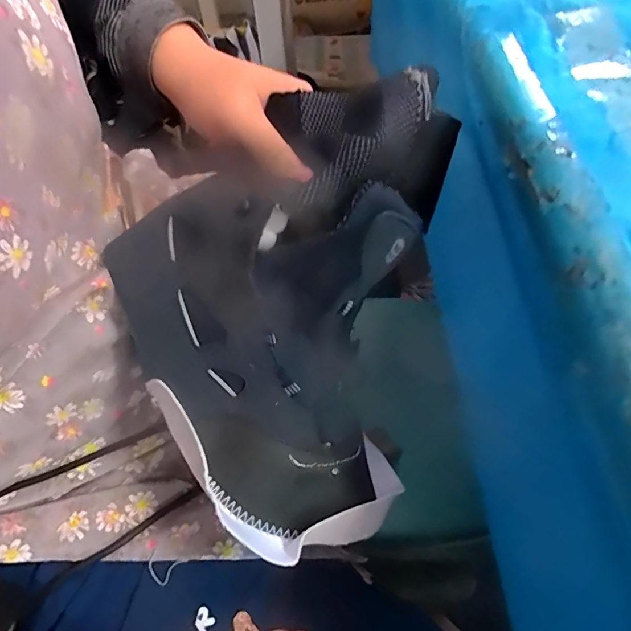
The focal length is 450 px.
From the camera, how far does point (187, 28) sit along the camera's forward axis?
0.28 metres

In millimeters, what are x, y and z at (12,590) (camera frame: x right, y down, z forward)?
(-186, 168, 275)

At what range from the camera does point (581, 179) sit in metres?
0.22

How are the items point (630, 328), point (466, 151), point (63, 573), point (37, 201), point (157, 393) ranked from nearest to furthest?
1. point (630, 328)
2. point (37, 201)
3. point (157, 393)
4. point (63, 573)
5. point (466, 151)

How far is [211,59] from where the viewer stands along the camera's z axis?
27.3 cm

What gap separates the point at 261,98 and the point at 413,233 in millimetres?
120

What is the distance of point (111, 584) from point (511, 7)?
49.1 centimetres

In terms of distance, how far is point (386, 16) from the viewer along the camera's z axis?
58.7 cm

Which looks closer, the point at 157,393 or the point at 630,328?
the point at 630,328

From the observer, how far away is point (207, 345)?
27.8cm

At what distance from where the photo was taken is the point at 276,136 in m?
0.26

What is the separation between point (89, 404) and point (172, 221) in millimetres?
134

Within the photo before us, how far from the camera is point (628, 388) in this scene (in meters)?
0.17

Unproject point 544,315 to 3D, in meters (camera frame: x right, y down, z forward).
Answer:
(0.123, 0.000, 0.242)

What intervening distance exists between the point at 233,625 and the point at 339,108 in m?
0.32

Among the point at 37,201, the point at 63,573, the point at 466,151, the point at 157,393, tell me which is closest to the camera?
the point at 37,201

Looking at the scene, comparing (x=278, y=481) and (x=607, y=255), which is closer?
(x=607, y=255)

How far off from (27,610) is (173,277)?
0.724 feet

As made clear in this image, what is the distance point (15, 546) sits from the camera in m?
0.28

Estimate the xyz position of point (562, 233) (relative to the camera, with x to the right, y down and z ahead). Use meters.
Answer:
(0.119, -0.039, 0.216)

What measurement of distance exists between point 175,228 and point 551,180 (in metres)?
0.21

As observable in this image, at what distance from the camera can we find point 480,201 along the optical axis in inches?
13.28

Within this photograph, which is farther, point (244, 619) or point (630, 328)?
point (244, 619)
